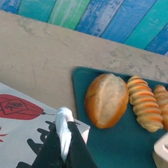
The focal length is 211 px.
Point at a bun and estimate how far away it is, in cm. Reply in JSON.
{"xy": [106, 99], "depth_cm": 44.4}
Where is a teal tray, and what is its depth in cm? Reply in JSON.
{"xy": [126, 147], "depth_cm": 44.8}
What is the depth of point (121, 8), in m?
0.639
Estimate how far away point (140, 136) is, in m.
0.481
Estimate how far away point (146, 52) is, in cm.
73.6
